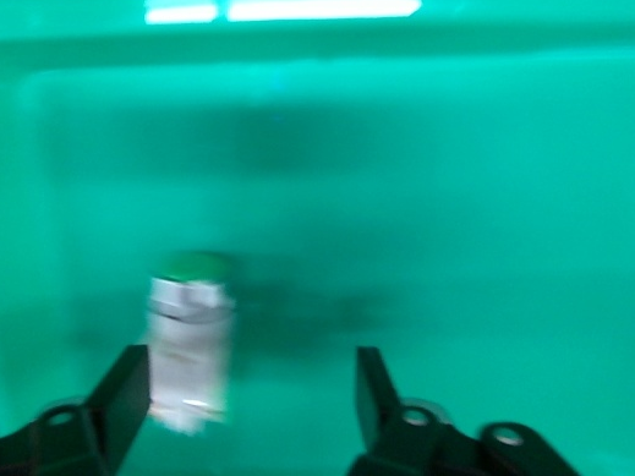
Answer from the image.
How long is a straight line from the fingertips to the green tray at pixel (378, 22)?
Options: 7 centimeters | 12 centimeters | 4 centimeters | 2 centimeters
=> 12 centimeters
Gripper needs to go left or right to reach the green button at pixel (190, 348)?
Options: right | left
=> left
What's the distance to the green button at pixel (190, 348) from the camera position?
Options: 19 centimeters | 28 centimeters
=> 19 centimeters
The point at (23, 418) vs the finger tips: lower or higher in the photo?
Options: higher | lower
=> lower
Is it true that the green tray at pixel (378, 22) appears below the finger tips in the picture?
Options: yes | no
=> no
